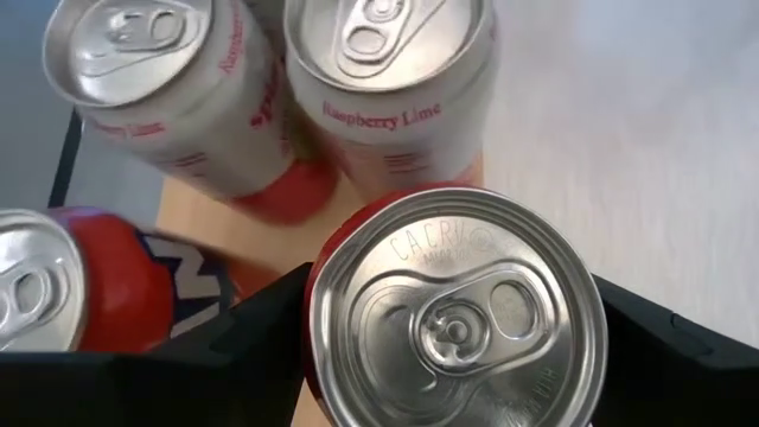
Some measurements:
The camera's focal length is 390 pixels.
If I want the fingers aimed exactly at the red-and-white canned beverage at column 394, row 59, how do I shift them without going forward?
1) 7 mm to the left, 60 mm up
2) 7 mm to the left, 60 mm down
1
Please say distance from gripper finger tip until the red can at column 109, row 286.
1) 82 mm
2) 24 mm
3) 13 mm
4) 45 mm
1
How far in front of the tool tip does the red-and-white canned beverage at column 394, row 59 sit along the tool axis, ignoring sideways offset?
11 mm
